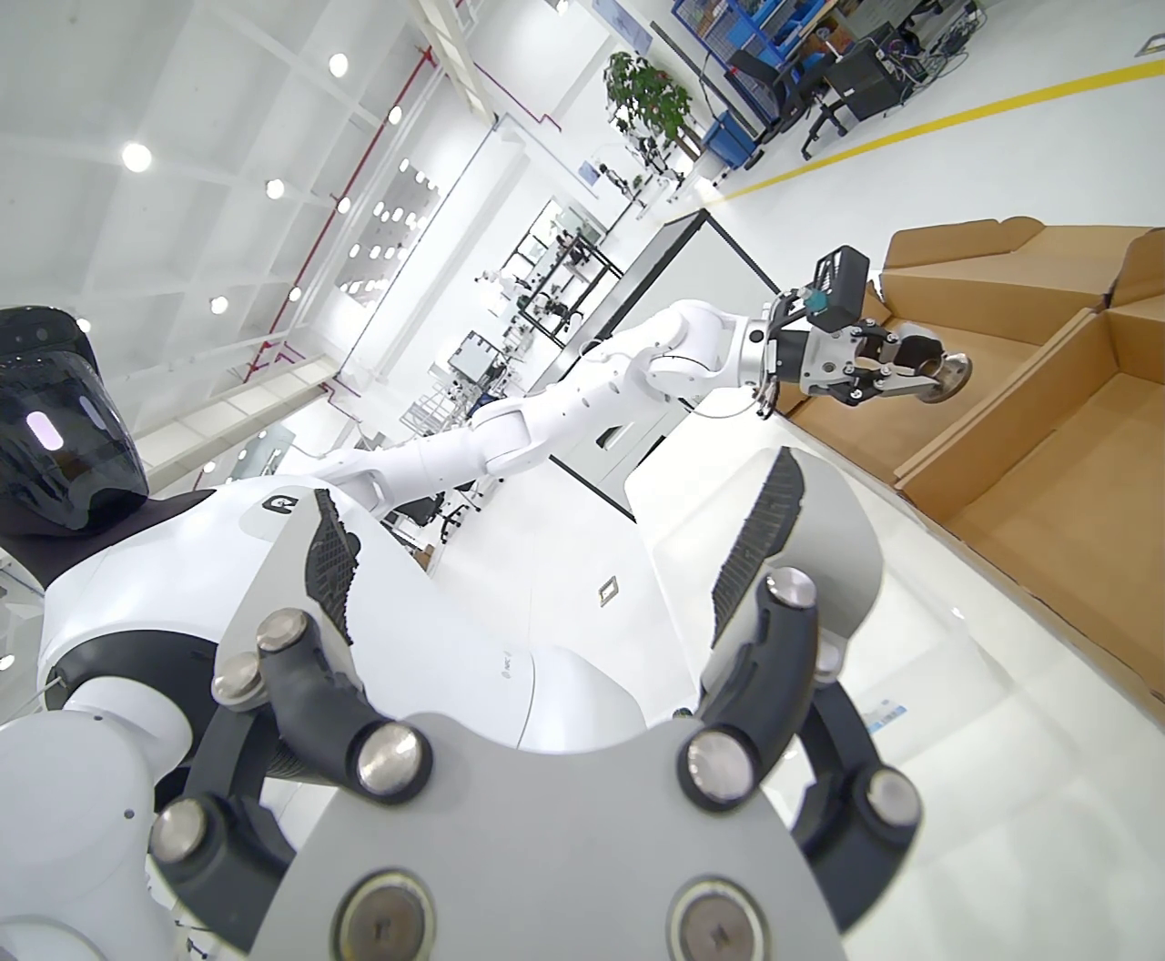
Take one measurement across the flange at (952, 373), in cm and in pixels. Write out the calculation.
Real size ≈ 5.3 cm
Opposite edges: (931, 403), (966, 355)
Apparent size = √((966 - 931)² + (403 - 355)²) = 59 px
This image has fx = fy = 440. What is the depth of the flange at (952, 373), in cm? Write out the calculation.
Depth = focal length × real size / apparent size = 440 × 5.3 / 59 = 39.5 cm
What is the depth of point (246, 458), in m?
5.90
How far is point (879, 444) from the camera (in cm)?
49.6
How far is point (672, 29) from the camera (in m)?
3.49
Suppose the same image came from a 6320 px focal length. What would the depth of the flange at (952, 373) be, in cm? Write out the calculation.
Depth = focal length × real size / apparent size = 6320 × 5.3 / 59 = 567.7 cm
